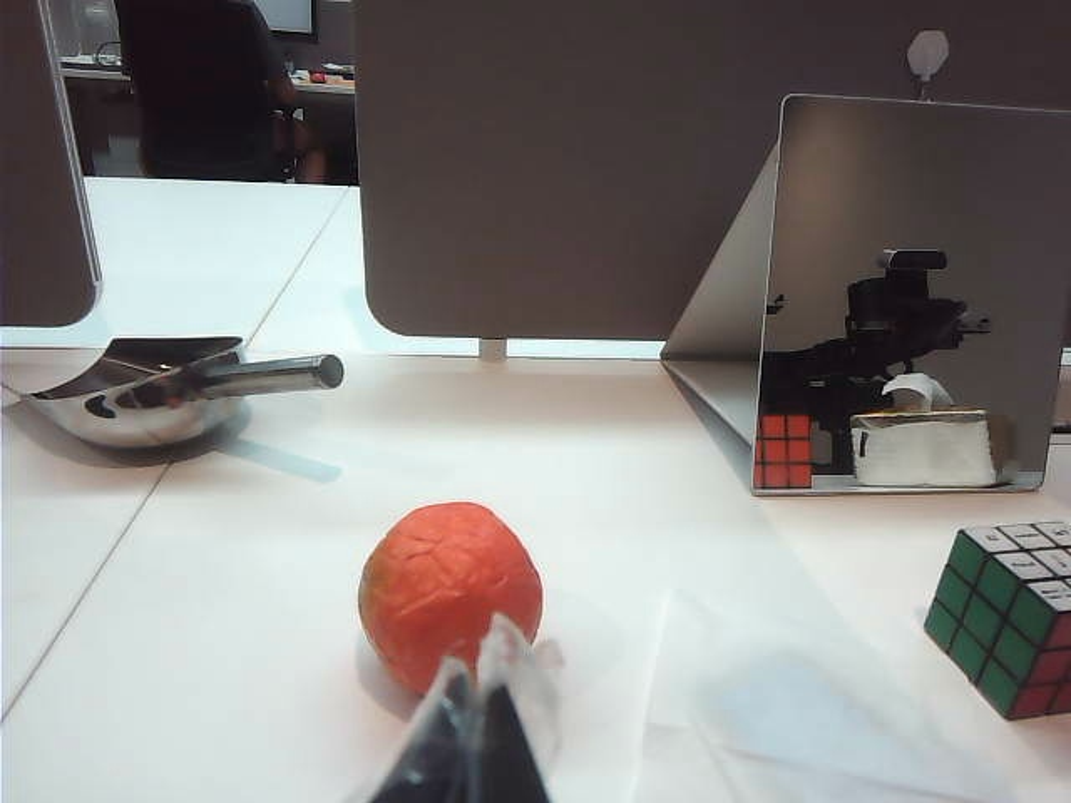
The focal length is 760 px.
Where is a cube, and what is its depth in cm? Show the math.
Position in the image: (998, 618)
Opposite edges: (997, 526), (997, 710)
Apparent size = 710 - 526 = 184 px
Actual size: about 7.7 cm
Distance from the camera = focal length * actual size / apparent size = 760 * 7.7 / 184 = 31.8 cm
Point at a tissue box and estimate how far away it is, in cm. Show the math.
Position in the image: (954, 447)
Opposite edges: (854, 447), (1008, 447)
Apparent size = 1008 - 854 = 154 px
Actual size: about 10.3 cm
Distance from the camera = focal length * actual size / apparent size = 760 * 10.3 / 154 = 50.8 cm
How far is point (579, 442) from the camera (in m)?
0.515
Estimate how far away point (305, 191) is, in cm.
123.2
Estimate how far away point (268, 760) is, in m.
0.280
